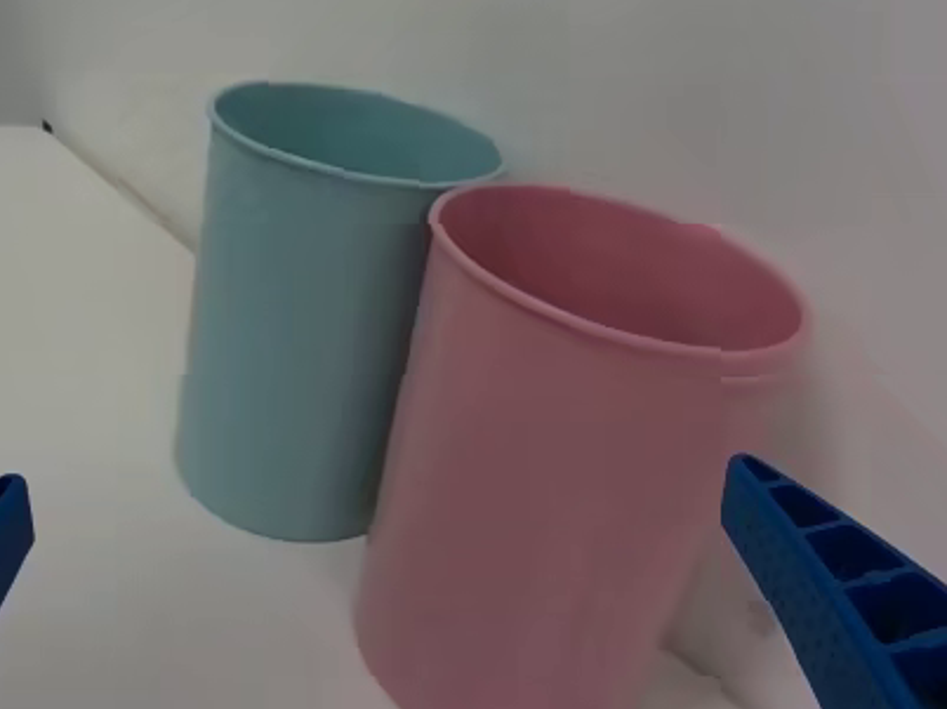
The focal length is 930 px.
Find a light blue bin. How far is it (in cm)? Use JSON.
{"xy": [312, 236], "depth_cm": 44.4}
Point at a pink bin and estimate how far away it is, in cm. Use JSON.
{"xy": [568, 420], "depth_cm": 34.5}
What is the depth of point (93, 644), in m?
0.426
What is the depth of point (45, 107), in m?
1.057
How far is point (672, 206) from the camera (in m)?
0.476
